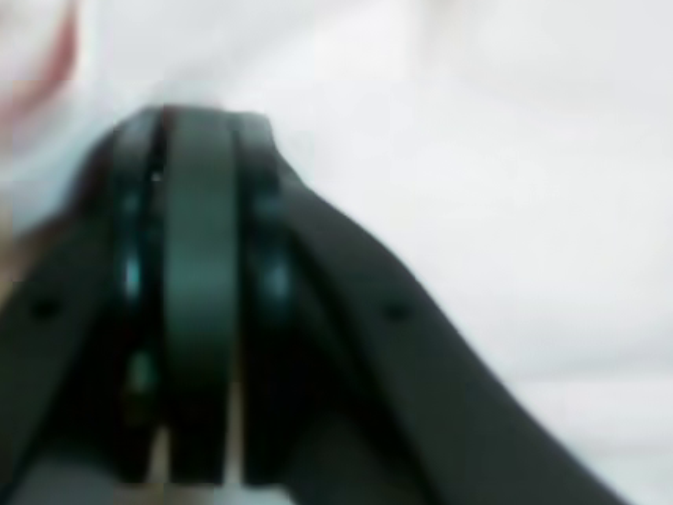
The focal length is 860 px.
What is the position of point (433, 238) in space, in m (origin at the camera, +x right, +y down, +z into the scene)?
(0.014, -0.002, 0.136)

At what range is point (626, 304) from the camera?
0.462ft

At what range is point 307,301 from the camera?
0.291 ft

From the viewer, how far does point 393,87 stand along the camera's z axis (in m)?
0.128

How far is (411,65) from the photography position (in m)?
0.128

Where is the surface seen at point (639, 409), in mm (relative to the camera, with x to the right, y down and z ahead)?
(48, 25, 147)

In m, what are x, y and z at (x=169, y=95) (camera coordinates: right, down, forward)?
(-0.025, -0.023, 0.124)

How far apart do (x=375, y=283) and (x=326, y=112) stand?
4.6cm

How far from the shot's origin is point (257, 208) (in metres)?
0.095

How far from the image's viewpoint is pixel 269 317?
0.298 feet

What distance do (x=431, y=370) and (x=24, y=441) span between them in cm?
3.5

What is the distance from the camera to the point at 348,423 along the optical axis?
81 millimetres

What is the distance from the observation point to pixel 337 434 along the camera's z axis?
8.4 centimetres

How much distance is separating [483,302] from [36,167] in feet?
0.235

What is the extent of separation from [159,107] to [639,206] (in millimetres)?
73

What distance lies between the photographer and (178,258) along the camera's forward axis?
9.0 centimetres
